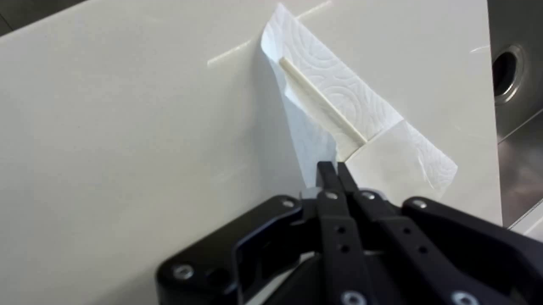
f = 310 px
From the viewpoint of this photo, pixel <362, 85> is 254 mm away.
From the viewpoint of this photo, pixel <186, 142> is 222 mm away.
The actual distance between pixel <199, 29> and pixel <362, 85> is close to 133 mm.
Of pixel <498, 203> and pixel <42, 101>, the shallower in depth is pixel <42, 101>.
